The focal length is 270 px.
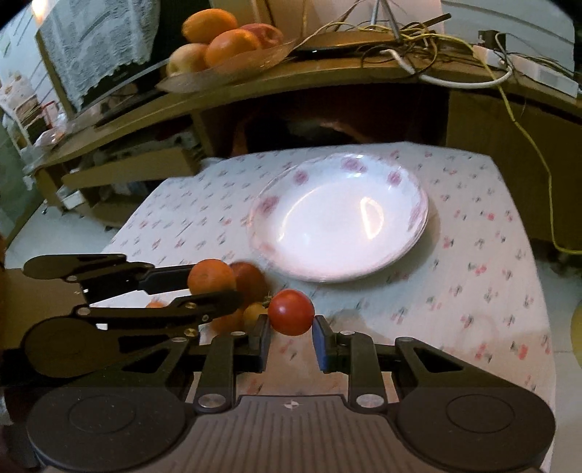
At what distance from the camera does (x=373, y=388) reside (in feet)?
0.200

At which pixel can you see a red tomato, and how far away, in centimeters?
[291, 311], 13.4 centimeters

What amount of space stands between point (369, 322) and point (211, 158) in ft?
1.350

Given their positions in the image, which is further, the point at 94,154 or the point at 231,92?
the point at 94,154

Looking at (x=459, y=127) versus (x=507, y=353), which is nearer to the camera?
(x=507, y=353)

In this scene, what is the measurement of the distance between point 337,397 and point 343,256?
20.1cm

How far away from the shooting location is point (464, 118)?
0.284 meters

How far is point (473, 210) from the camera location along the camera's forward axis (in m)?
0.249

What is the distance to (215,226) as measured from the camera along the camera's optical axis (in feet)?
1.106

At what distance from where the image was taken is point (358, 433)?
0.045 m

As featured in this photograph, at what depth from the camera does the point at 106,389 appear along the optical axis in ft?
0.163

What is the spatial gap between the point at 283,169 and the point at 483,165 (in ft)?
0.957

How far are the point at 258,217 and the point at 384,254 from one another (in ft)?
0.449

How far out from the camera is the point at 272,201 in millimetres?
304

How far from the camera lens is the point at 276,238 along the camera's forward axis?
0.280 metres

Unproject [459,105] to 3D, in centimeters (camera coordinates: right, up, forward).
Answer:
(22.5, 20.5, 27.4)

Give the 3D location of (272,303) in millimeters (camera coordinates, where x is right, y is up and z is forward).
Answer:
(-12, -25, 142)

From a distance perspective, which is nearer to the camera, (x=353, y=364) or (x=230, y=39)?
(x=353, y=364)

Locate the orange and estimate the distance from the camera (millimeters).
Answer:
(211, 278), 185 millimeters
